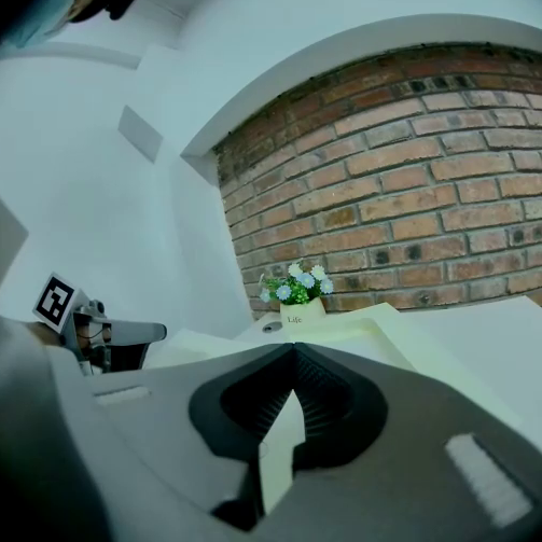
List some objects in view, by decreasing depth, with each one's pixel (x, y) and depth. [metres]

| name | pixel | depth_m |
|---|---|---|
| flower pot with flowers | [299, 294] | 0.378 |
| pale yellow tray | [383, 334] | 0.239 |

